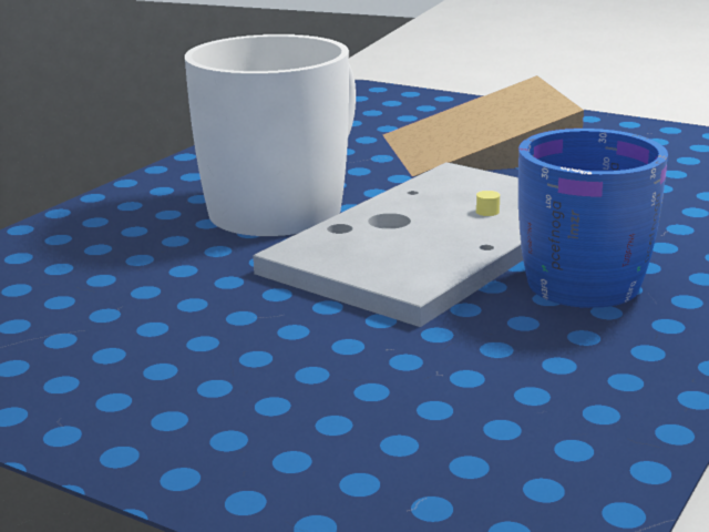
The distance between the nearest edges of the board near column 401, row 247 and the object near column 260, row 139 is 10 millimeters.
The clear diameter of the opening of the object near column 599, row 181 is 58 millimeters.
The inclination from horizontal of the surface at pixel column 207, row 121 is 88 deg.
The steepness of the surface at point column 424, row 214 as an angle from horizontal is 0 deg.
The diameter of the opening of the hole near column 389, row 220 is 23 millimeters.
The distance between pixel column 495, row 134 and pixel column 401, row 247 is 170 millimeters.
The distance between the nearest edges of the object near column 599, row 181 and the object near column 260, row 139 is 109 millimeters.
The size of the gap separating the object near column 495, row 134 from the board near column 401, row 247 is 8 millimeters.
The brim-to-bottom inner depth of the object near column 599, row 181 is 62 millimeters.
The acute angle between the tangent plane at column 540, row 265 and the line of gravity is 10 deg.
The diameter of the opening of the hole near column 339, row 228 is 14 millimeters.
